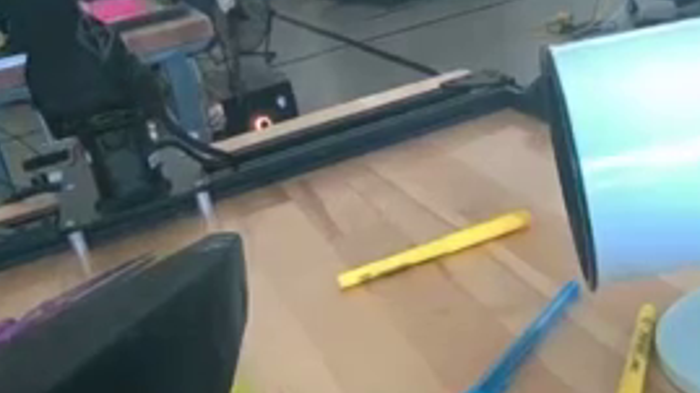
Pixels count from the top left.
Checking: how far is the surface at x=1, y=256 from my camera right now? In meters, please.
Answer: approx. 0.762 meters
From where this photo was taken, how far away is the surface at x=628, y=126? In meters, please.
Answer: approx. 0.312 meters
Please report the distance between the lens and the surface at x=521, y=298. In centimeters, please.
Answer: approx. 49.2 centimeters
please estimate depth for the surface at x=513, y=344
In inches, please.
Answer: approx. 17.4 inches
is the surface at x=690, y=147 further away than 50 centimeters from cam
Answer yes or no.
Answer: no
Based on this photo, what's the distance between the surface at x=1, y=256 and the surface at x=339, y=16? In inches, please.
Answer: approx. 151.4 inches
